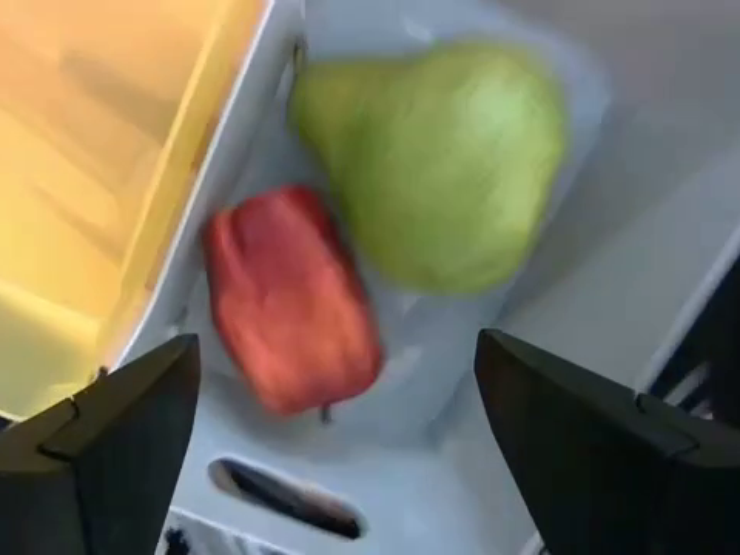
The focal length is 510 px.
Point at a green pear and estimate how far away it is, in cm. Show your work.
Pixel: (433, 131)
Endpoints: (420, 54), (453, 292)
Size in pixels = √((453 - 420)² + (292 - 54)²) = 240 px
Actual size ≈ 7.0 cm
Depth = focal length × actual size / size in pixels = 510 × 7.0 / 240 = 14.9 cm
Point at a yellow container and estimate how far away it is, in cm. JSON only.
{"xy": [16, 114], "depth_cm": 19.9}
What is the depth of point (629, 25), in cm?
17.9
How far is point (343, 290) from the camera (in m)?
0.16
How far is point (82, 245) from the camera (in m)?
0.21
